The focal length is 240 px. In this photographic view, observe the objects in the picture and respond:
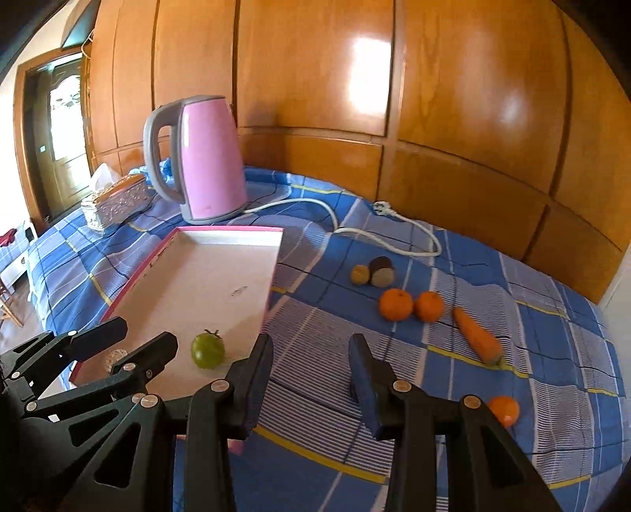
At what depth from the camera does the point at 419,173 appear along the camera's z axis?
425mm

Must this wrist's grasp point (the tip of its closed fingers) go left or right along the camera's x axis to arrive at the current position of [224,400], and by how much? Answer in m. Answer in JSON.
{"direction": "left", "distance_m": 0.029}

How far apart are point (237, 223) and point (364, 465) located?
38.8 cm

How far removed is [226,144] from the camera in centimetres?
36.3

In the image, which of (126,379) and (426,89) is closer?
(126,379)

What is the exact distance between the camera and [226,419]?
6.3 cm

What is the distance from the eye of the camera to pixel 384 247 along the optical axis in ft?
1.175

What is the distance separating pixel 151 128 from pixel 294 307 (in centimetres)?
35.0

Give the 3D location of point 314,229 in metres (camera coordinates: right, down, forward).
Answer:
(0.007, -0.072, 0.381)

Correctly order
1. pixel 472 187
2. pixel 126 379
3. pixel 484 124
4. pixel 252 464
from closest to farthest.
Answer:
pixel 126 379
pixel 252 464
pixel 484 124
pixel 472 187

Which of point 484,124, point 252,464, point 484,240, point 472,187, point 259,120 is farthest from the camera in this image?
point 259,120

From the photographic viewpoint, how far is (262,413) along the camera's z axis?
176mm

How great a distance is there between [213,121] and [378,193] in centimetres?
36.2

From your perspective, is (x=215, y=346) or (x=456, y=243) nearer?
(x=215, y=346)

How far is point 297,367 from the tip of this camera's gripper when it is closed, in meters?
0.101

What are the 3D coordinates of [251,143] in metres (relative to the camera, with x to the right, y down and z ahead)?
(-0.147, -0.330, 0.532)

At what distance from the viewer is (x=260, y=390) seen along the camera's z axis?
86 millimetres

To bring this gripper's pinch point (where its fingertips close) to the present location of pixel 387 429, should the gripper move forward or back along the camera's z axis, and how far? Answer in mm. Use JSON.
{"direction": "back", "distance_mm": 68}

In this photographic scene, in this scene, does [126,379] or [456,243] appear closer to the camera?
[126,379]

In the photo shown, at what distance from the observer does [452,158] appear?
0.376m

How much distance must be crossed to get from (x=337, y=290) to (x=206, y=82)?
2.115ft

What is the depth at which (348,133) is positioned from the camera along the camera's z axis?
0.443 m

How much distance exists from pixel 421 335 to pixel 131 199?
2.120 feet

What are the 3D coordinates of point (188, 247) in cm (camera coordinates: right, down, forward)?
(-19.5, -4.3, 35.6)

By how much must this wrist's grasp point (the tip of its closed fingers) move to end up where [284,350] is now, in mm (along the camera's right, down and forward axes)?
(-25, 38, 100)

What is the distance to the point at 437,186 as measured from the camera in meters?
0.422

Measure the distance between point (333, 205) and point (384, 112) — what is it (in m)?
0.225
